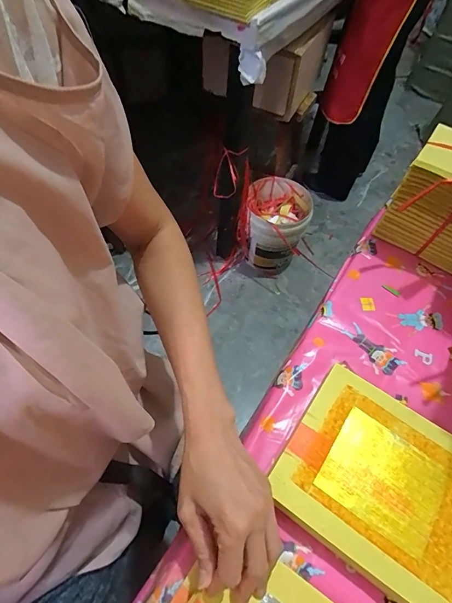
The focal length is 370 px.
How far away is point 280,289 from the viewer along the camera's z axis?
1432 millimetres

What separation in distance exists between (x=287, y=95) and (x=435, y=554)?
1.189 m

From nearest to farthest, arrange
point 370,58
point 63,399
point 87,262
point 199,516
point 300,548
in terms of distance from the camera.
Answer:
point 63,399 → point 87,262 → point 199,516 → point 300,548 → point 370,58

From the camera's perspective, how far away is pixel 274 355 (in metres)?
1.270

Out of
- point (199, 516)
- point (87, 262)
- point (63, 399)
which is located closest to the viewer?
point (63, 399)

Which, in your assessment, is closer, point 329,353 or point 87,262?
point 87,262

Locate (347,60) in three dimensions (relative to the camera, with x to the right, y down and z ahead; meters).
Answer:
(0.416, -0.827, 1.254)

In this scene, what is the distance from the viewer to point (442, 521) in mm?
341

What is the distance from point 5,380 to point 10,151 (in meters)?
0.124

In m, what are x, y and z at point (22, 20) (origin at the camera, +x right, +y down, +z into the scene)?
(-0.111, -0.153, 0.200)

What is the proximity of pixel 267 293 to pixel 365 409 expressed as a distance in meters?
1.020

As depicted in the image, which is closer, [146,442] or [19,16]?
[19,16]

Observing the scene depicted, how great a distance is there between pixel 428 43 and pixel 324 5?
1.061 meters

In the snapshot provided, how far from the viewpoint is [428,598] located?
1.019 feet

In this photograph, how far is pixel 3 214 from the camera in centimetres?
20.0

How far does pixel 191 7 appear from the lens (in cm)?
81.1

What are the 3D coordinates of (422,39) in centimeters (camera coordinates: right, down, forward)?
(110.9, -147.9, 206.1)

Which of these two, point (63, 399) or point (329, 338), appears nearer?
point (63, 399)

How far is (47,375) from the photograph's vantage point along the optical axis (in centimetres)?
21.9

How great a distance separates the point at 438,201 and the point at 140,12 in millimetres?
855

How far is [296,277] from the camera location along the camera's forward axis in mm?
1457

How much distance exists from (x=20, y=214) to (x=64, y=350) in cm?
8.3

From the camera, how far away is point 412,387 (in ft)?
1.435
